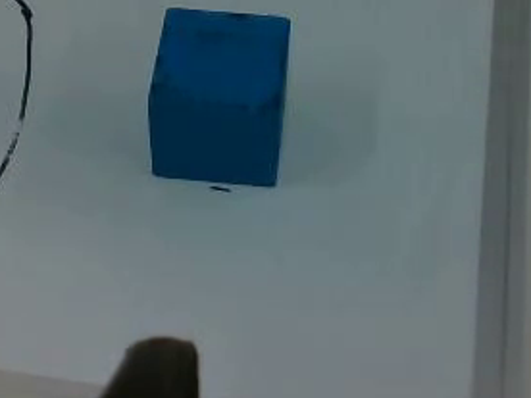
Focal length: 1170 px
**Question:** Range to the blue cube (millimetres)? Number only.
**Answer:** 431

**Question:** Is the blue cube's width under 35 mm?
**Answer:** no

